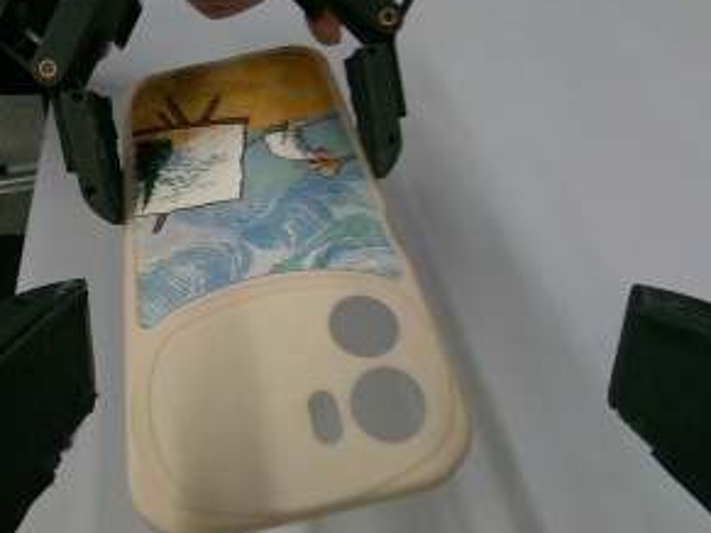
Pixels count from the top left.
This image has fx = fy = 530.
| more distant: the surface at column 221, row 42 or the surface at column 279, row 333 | surface at column 221, row 42 |
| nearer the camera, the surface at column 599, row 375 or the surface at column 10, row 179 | surface at column 599, row 375 |
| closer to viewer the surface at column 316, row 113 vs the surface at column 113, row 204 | surface at column 113, row 204 |
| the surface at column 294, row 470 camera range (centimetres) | 12 |
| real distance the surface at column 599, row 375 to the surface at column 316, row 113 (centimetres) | 17 |
